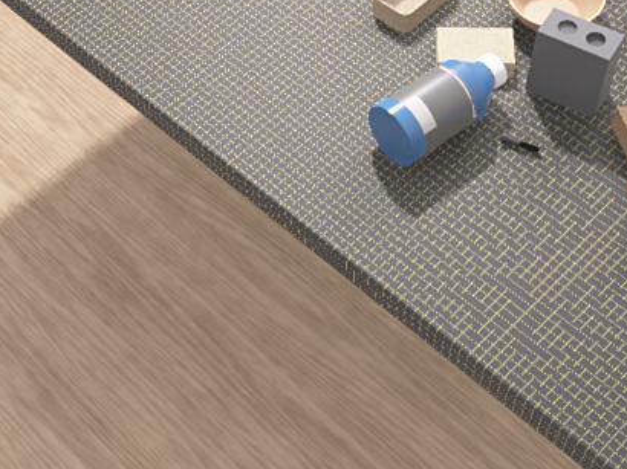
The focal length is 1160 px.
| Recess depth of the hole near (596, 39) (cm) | 0.6 |
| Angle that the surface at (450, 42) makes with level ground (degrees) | 0 |
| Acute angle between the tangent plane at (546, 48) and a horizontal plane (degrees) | 90 |
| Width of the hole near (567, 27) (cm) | 1.7 |
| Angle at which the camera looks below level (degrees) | 56 |
